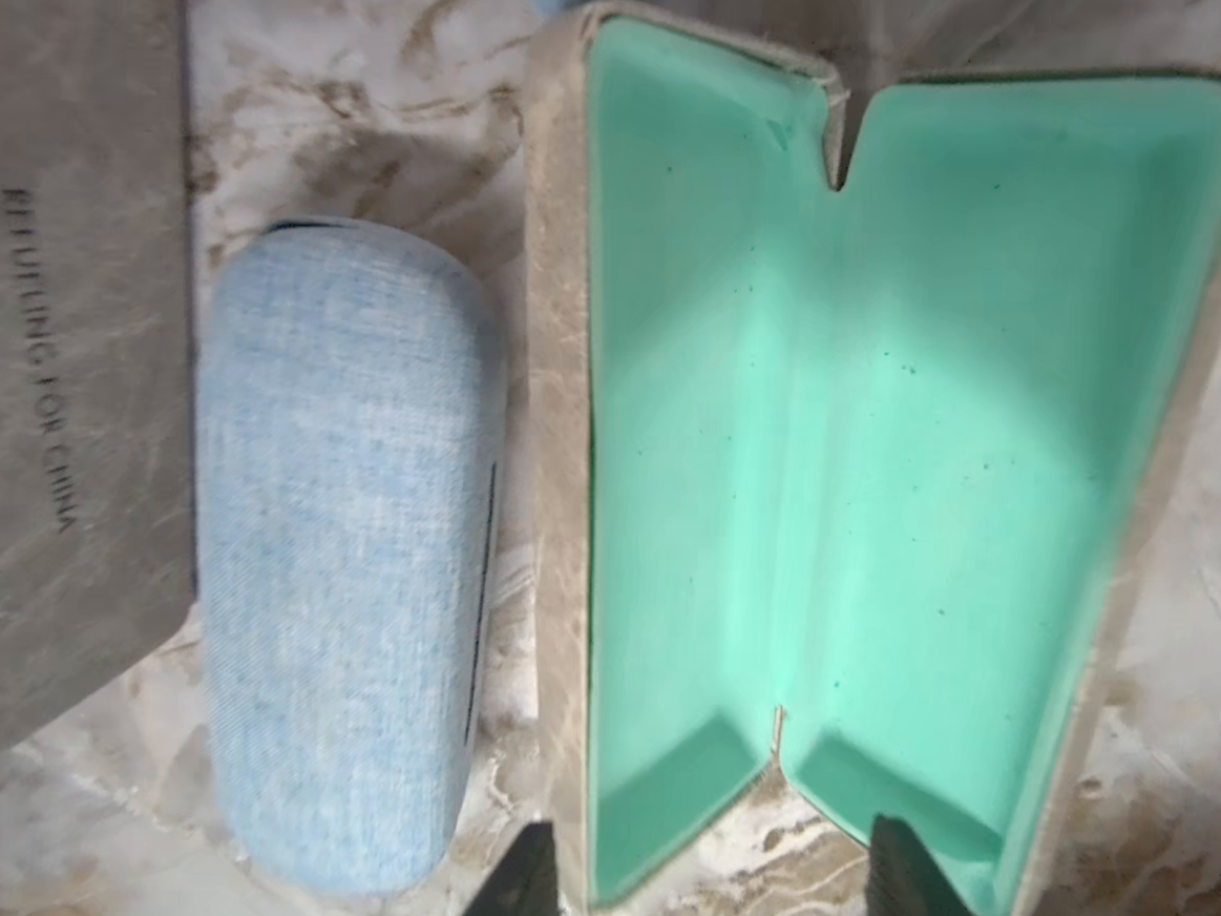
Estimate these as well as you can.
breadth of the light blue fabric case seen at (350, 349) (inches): 2.3
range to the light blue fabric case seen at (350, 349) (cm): 13.6
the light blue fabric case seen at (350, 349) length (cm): 15.2
